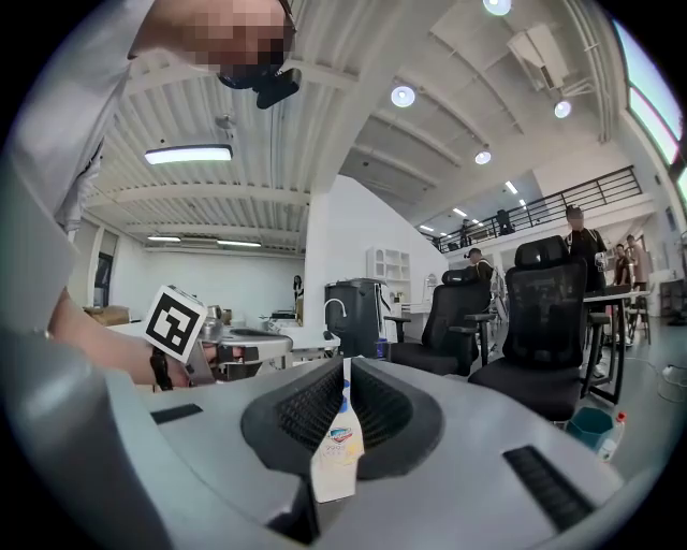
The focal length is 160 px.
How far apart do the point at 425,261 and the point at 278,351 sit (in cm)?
437.3

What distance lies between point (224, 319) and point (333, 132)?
5.266 metres

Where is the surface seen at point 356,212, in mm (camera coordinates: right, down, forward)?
(169, -1395, 3367)

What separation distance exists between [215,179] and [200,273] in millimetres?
3612

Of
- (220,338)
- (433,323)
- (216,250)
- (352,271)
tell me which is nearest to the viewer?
(220,338)

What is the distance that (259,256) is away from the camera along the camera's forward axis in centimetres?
485.1

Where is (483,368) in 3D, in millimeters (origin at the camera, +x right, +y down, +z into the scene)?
(692, 478, 619)

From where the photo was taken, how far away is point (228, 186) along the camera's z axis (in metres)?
2.146

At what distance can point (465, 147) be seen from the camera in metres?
4.294

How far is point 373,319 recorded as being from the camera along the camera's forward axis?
1.765 meters

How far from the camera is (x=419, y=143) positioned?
4579 millimetres

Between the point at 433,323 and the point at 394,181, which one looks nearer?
the point at 433,323

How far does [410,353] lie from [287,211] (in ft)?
10.893

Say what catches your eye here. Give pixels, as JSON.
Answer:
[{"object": "labelled bottle", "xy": [337, 448]}]

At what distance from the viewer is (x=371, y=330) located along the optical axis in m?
1.739

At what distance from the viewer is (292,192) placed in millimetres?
2491

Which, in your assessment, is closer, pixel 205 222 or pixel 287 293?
pixel 205 222

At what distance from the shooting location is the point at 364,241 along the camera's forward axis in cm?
332.8
